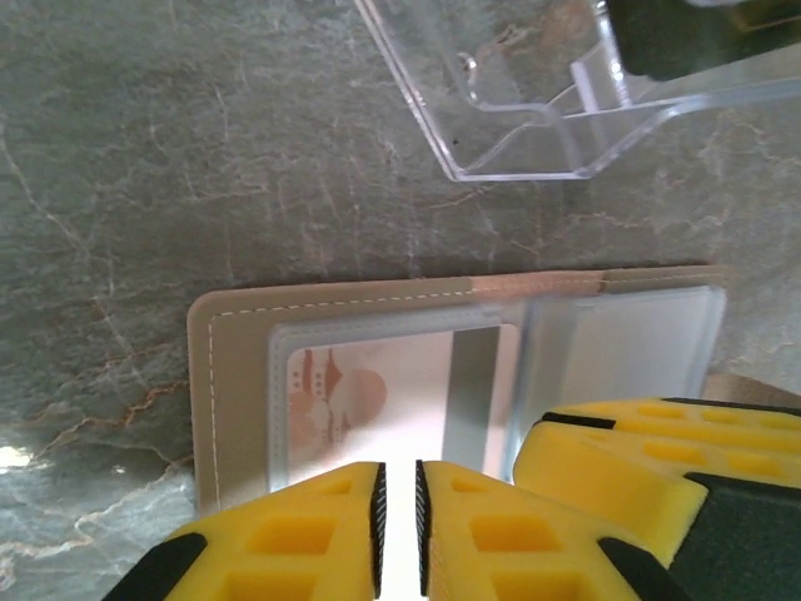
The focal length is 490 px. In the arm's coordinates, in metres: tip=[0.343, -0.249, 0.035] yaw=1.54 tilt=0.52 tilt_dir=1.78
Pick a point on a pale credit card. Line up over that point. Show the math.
Pale credit card: at (363, 401)
Going straight down, the gripper lands at: (367, 444)
Gap right in the picture ~ 0.000 m
Gap up in the picture ~ 0.010 m
Picture right, in the arm's axes = (cos(yaw), sin(yaw)) = (cos(1.54), sin(1.54)) = (0.031, 1.000)
Picture up, in the arm's axes = (-sin(yaw), cos(yaw)) = (-1.000, 0.031)
Move = gap right * picture right + gap up * picture up = 0.000 * (0.031, 1.000) + 0.010 * (-1.000, 0.031) = (-0.010, 0.000) m
Goal = tip + move = (0.343, -0.249) + (-0.010, 0.000) = (0.333, -0.249) m
Distance to move = sqrt((-0.010)**2 + 0.000**2) = 0.010 m
Lined up to begin with (within 0.02 m)? 0.010 < 0.02, so yes
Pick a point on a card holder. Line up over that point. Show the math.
Card holder: at (238, 363)
Going straight down, the gripper lands at: (367, 444)
Gap right in the picture ~ -0.024 m
Gap up in the picture ~ 0.022 m
Picture right, in the arm's axes = (cos(yaw), sin(yaw)) = (cos(1.54), sin(1.54)) = (0.031, 1.000)
Picture up, in the arm's axes = (-sin(yaw), cos(yaw)) = (-1.000, 0.031)
Move = gap right * picture right + gap up * picture up = -0.024 * (0.031, 1.000) + 0.022 * (-1.000, 0.031) = (-0.023, -0.023) m
Goal = tip + move = (0.343, -0.249) + (-0.023, -0.023) = (0.320, -0.272) m
Distance to move = sqrt((-0.023)**2 + (-0.023)**2) = 0.033 m
Lined up to begin with (within 0.02 m)? 0.033 >= 0.02, so no
